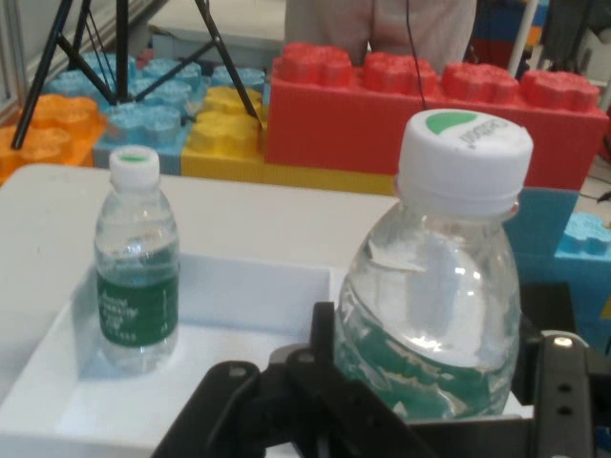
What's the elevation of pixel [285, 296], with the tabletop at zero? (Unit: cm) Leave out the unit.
4.4
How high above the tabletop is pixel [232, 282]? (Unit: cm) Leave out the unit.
5.3
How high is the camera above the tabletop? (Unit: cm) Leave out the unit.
36.6
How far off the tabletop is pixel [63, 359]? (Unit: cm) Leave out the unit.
4.3
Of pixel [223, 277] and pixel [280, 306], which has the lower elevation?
pixel [280, 306]
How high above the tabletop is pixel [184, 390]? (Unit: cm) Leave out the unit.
0.0
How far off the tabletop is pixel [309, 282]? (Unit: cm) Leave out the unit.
6.3
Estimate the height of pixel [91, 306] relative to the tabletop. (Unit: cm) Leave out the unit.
4.8
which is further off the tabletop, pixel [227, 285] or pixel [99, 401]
pixel [227, 285]
